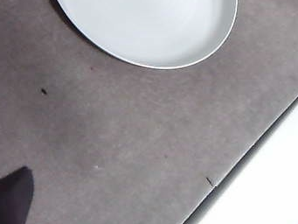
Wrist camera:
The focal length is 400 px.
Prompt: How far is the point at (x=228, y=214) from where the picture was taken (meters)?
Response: That's 0.351 m.

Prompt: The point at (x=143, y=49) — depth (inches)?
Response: The depth is 13.9 in.

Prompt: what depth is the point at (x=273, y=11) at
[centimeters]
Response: Roughly 42.7 cm from the viewpoint.

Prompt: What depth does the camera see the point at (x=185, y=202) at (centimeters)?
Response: About 34.0 cm from the camera.

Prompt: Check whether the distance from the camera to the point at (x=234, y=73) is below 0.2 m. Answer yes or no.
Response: No.

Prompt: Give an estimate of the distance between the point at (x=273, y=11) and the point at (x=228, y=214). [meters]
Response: About 0.226 m.

